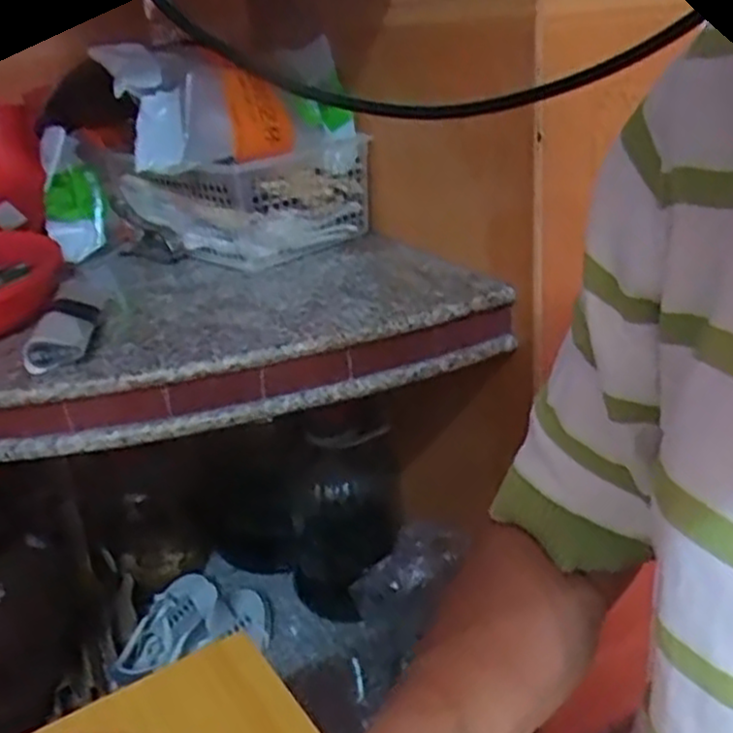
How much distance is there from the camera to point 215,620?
98.0cm

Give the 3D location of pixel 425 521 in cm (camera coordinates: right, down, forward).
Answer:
(7.0, 18.3, 91.0)

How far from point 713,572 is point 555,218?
466 millimetres

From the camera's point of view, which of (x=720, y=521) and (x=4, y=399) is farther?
(x=4, y=399)

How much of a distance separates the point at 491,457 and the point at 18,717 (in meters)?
0.606

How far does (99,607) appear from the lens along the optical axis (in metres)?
1.013

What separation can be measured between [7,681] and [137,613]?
0.223m

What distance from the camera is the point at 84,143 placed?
0.873 m

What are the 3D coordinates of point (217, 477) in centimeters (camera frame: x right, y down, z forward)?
(-22.6, 16.9, 116.6)

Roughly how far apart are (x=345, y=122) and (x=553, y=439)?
65.9 centimetres

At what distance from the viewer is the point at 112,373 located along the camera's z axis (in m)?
0.595

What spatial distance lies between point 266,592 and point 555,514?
33.28 inches

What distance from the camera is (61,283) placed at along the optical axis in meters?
0.724

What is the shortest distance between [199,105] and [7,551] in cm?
53.8

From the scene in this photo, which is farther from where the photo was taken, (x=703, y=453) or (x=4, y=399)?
(x=4, y=399)

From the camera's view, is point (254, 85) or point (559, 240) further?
point (254, 85)

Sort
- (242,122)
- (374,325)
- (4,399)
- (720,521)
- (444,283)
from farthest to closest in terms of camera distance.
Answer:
1. (242,122)
2. (444,283)
3. (374,325)
4. (4,399)
5. (720,521)

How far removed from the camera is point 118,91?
760mm

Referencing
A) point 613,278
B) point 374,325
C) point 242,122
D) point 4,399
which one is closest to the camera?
point 613,278

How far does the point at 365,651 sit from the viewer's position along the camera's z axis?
40.49 inches

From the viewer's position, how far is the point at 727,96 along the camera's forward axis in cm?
24.7

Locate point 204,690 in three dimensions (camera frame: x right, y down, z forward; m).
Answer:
(-0.091, 0.182, 0.431)

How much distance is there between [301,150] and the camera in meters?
0.838
